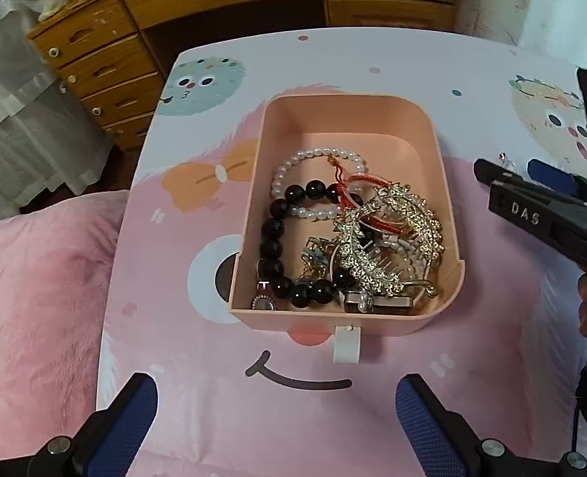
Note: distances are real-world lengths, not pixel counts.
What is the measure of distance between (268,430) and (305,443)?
1.02 inches

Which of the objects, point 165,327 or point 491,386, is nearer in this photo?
point 491,386

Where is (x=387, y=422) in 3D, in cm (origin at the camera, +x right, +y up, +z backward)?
(6.2, -11.4, -18.0)

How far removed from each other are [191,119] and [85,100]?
90.3cm

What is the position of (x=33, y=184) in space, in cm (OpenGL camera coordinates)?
(-111.3, 28.9, -110.4)

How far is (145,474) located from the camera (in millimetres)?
178

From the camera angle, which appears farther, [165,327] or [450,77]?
[450,77]

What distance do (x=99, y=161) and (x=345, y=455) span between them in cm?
135.2

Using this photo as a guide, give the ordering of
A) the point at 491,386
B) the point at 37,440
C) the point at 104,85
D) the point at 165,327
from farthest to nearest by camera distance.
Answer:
the point at 104,85, the point at 37,440, the point at 165,327, the point at 491,386

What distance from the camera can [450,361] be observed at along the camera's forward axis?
0.191 meters

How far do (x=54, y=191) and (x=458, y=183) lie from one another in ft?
4.996

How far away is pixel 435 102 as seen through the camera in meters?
0.294

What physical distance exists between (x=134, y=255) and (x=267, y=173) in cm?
13.2

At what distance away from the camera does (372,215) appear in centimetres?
20.6

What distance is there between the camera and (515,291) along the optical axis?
20.4cm

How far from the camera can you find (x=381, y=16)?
69.9cm

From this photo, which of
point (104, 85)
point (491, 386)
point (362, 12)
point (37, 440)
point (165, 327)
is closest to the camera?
point (491, 386)

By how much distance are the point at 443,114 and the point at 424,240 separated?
0.165 metres

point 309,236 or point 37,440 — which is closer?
point 309,236

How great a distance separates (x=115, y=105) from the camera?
95.3cm

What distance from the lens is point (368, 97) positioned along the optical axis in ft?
0.797

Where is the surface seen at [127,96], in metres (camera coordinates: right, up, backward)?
(-0.531, 0.493, -0.930)

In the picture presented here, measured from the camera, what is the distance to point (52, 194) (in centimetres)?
119.2
